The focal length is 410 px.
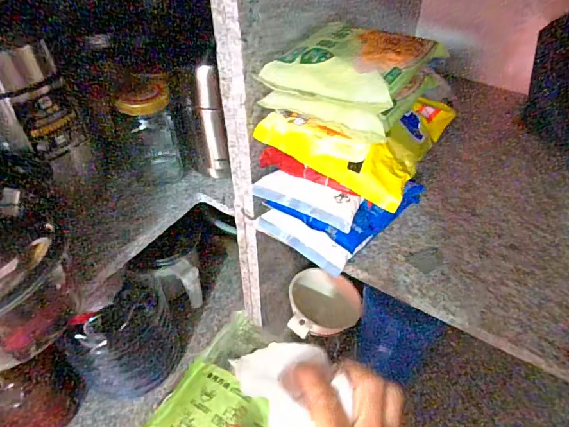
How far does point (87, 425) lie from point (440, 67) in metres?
0.85

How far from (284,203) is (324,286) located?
329 millimetres

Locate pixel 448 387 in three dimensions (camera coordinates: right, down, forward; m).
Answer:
(0.284, 0.301, 0.709)

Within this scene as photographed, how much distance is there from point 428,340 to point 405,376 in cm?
7.6

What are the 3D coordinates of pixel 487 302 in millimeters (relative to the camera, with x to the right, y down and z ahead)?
(213, 93, 428)

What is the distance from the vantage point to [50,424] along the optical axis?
67.3cm

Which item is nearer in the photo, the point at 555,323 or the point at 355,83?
the point at 355,83

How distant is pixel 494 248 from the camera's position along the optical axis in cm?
48.3

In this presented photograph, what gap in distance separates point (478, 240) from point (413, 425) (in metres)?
0.39

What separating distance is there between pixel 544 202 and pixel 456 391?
366mm

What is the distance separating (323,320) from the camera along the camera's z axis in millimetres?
746

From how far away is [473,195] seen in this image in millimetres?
551

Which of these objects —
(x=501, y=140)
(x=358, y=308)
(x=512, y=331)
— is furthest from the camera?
(x=358, y=308)

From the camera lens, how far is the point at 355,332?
713 mm

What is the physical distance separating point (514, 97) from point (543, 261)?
0.969 feet

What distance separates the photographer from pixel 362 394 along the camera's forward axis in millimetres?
283

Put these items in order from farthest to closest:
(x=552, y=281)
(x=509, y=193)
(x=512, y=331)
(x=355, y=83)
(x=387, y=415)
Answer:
1. (x=509, y=193)
2. (x=552, y=281)
3. (x=512, y=331)
4. (x=355, y=83)
5. (x=387, y=415)

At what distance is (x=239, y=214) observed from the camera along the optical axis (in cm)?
52.1

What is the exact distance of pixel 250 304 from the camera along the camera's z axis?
2.106ft

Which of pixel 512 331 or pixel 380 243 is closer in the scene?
pixel 512 331

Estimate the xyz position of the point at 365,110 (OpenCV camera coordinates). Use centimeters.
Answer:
(7.3, -9.2, 37.0)

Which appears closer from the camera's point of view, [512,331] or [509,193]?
[512,331]

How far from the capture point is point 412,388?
28.37 inches
